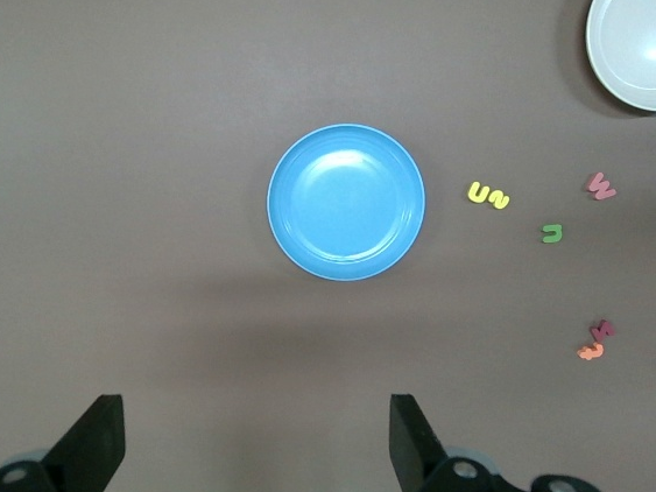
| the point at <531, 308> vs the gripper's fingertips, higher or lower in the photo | higher |
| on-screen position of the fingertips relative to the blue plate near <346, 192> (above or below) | below |
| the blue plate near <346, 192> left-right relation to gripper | right |
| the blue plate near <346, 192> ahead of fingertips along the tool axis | 426 mm |
